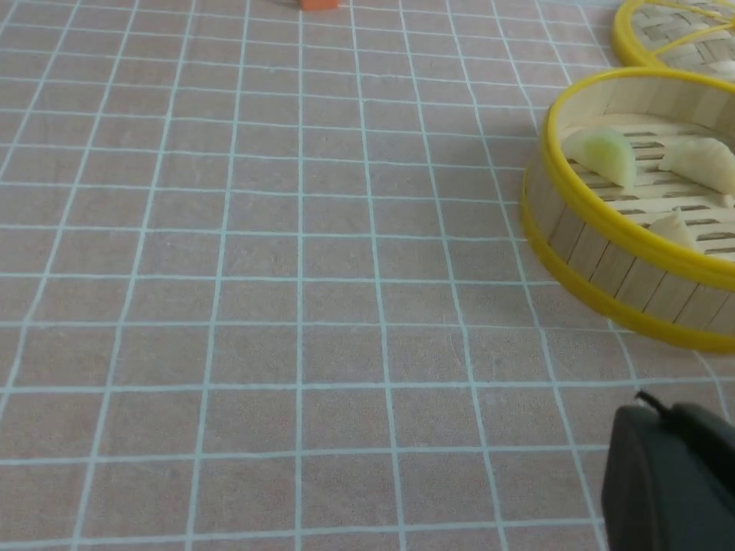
In the comparison between the point at 83,111 and the point at 31,213, the closer to the camera is the point at 31,213.
Comparing the point at 315,66 with the point at 467,483, the nearer to the camera is the point at 467,483.
From where the picture was taken, the point at 419,70 is about 60.8 cm away.
The distance of the point at 83,111 from the point at 467,483 is about 38.6 cm.
The direct distance between the point at 106,500 and the point at 24,351 works out to 10.1 cm.
The camera depth at the point at 106,500 is 32.0 cm.
Along the camera's viewing axis, the point at 24,351 is 37.0 cm out.
In the real scene, the point at 315,66 and the point at 419,70 are separated by 9.0 cm, point to point.
